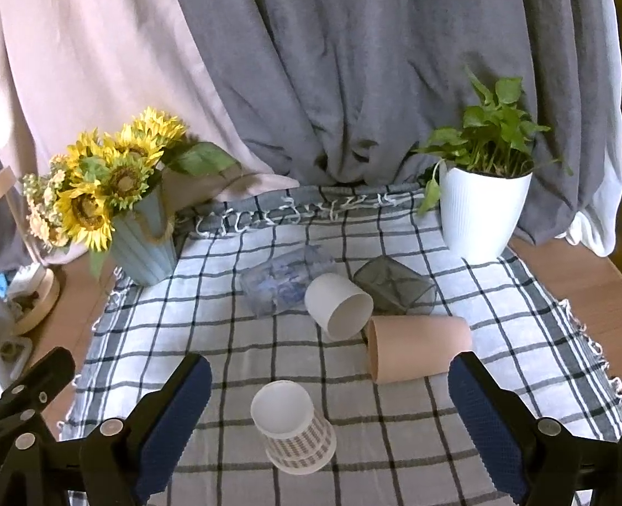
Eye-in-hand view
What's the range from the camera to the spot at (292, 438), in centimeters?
24.4 centimeters

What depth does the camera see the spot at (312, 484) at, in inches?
10.9 inches

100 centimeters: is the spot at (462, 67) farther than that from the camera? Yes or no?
No

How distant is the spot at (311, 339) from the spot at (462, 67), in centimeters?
46.2 centimeters

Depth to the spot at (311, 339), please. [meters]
0.420 meters

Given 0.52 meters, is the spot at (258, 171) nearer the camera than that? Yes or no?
No

